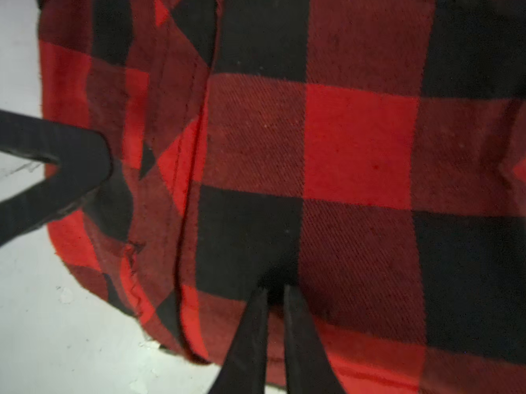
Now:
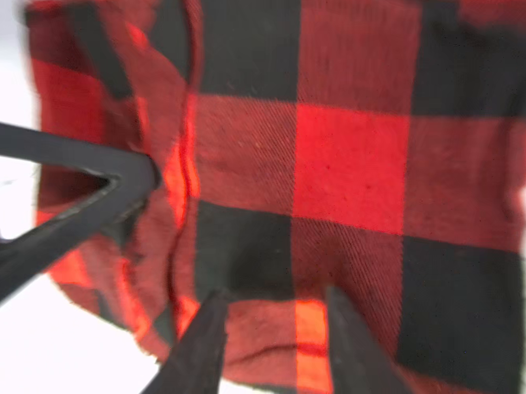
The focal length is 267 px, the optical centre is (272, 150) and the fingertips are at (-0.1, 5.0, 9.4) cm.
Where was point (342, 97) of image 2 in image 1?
[351, 77]
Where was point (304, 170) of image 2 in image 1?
[313, 152]
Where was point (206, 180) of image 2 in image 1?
[210, 162]
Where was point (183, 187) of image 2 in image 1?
[187, 170]
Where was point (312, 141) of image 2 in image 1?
[321, 122]
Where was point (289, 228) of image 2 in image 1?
[300, 209]
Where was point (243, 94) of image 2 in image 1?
[252, 72]
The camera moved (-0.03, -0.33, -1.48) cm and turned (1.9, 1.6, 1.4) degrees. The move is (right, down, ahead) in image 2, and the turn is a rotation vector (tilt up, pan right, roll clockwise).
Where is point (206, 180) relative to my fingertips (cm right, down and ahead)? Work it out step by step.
Match in image 1: (210, 162)
Lens distortion: small
Without the rotation = (210, 162) rotated by (-1.9, -1.6, -1.4) degrees = (202, 173)
Shift in y = 173 - 180 = -7 px, too small to triangulate
Estimated depth ≈ 11.0 cm
Right of the camera ≈ -2.8 cm
Down from the camera ≈ 1.1 cm
From the fingertips = (right, down, depth) - fingertips = (-2.8, 1.1, 11.0) - (-0.1, 5.0, 9.4) = (-2.7, -3.9, 1.6) cm
Is that point where the fingertips would close? no
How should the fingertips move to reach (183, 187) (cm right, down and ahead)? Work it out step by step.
Match in image 1: (187, 170)
Lens distortion: small
Without the rotation = (187, 170) rotated by (-1.9, -1.6, -1.4) degrees = (179, 181)
Shift in y = 181 - 187 = -6 px, too small to triangulate
Estimated depth ≈ 11.5 cm
Right of the camera = (x - centre x) · depth / focal length = (183 - 272) · 11.5 / 267 = -3.8 cm
Down from the camera = (y - centre y) · depth / focal length = (187 - 150) · 11.5 / 267 = 1.6 cm
From the fingertips = (right, down, depth) - fingertips = (-3.8, 1.6, 11.5) - (-0.1, 5.0, 9.4) = (-3.7, -3.4, 2.1) cm
Is that point where the fingertips would close? no
